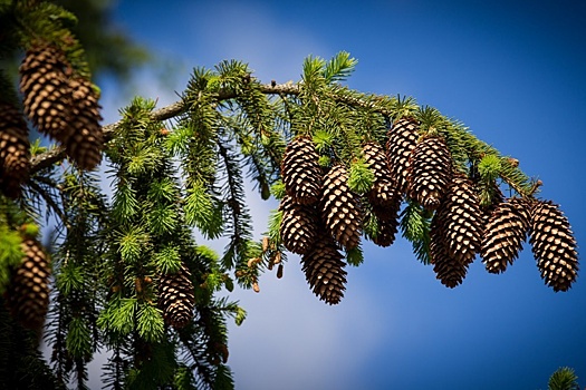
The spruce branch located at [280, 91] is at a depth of 161.7cm.
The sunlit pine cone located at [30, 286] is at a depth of 121.1cm.
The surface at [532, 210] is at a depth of 143.6cm.
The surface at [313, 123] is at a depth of 150.6cm.
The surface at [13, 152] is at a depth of 121.0cm.
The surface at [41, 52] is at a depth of 122.8cm.
